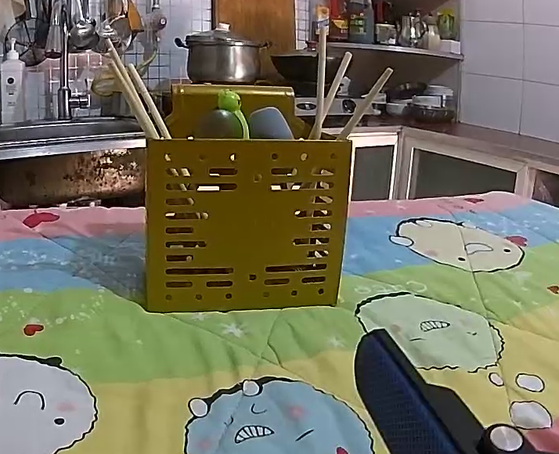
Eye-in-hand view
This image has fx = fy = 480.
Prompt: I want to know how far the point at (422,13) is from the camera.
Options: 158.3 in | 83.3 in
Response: 83.3 in

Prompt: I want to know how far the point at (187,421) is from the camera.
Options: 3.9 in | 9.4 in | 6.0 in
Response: 9.4 in

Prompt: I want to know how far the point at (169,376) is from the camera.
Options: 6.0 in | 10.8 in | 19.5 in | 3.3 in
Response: 10.8 in

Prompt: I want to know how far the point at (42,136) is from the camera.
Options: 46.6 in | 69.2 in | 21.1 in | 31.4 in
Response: 46.6 in

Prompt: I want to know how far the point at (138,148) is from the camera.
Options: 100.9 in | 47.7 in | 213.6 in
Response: 47.7 in

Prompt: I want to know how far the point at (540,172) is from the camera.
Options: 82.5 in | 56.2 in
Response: 56.2 in

